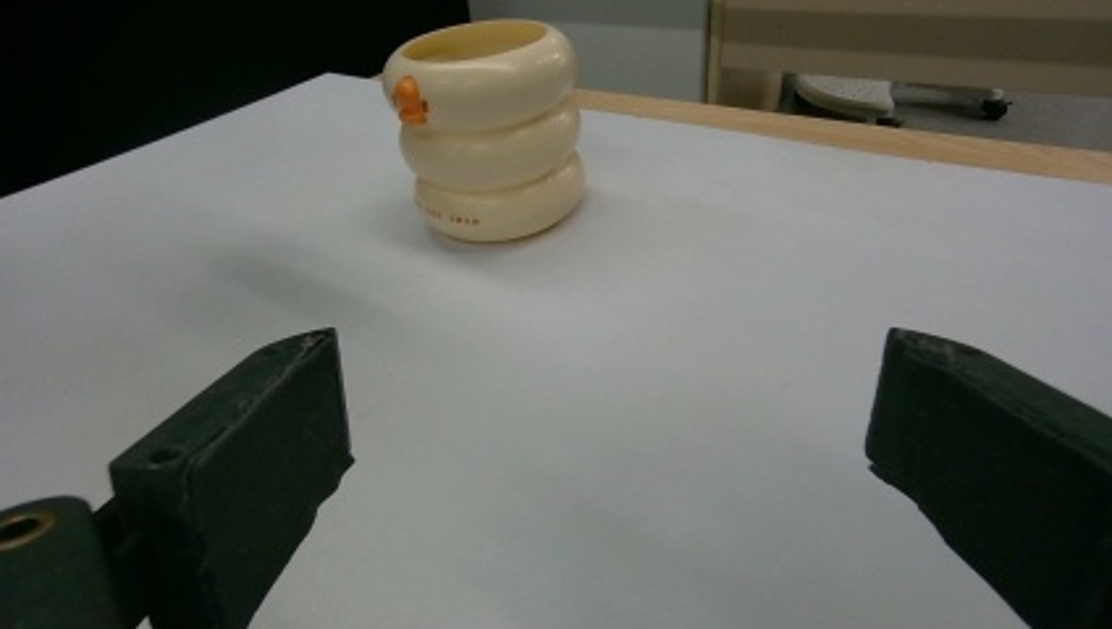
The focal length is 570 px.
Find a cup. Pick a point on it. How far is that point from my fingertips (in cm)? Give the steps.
Where the fingertips would meet: at (600, 347), depth ≈ 11.2 cm
Cup: at (486, 129), depth ≈ 28.1 cm
Forward = object depth - fingertip depth = 28.1 - 11.2 = 16.9 cm
Right of the fingertips ≈ -4.3 cm
Down from the fingertips ≈ -9.8 cm
Total distance = √(forward² + right² + down²) = √(16.9² + (-4.3)² + (-9.8)²) = 20.0 cm
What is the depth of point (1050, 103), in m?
1.72
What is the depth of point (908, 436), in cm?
8.4
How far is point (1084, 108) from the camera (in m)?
1.66
